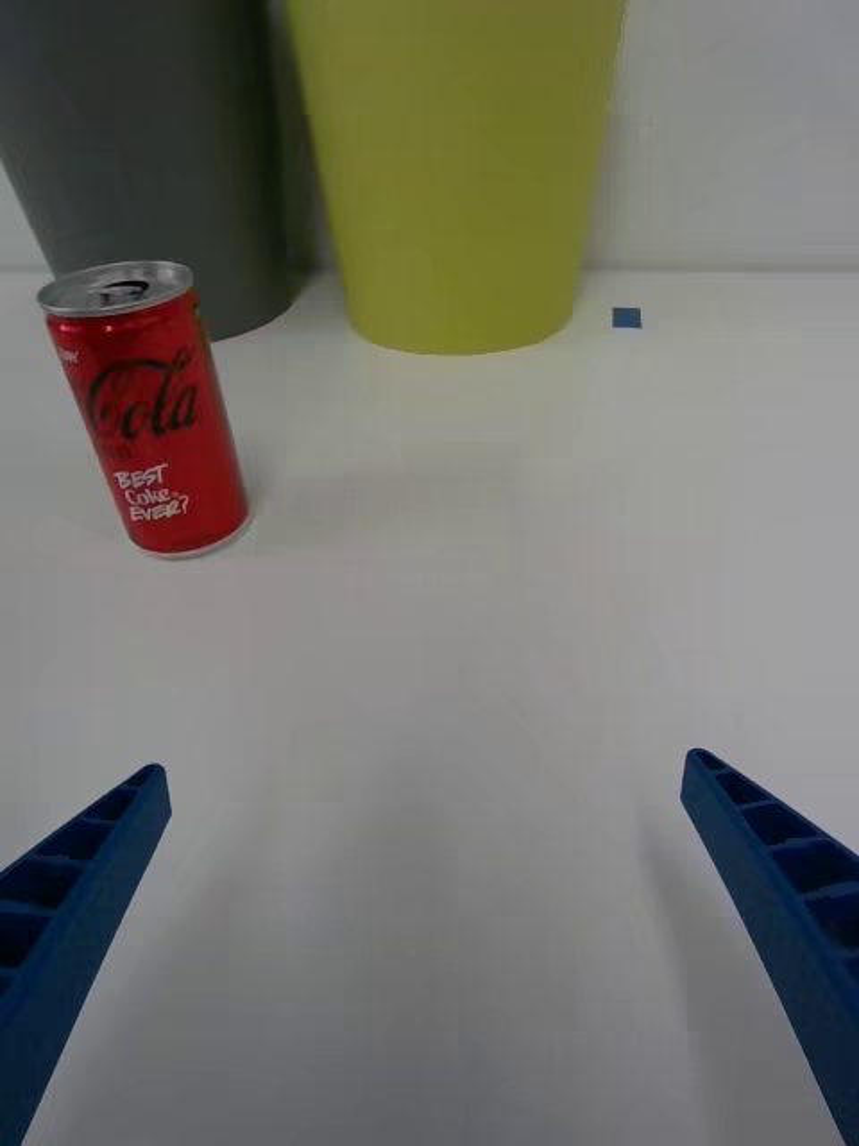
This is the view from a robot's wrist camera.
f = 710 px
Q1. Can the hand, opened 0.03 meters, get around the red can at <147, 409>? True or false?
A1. False

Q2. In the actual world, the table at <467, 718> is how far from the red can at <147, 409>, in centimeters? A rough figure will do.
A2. 15 centimeters

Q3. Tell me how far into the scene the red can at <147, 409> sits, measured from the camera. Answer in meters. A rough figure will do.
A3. 0.24 meters

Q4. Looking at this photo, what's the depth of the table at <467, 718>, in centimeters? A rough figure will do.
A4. 22 centimeters

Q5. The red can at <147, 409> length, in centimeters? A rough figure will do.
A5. 11 centimeters

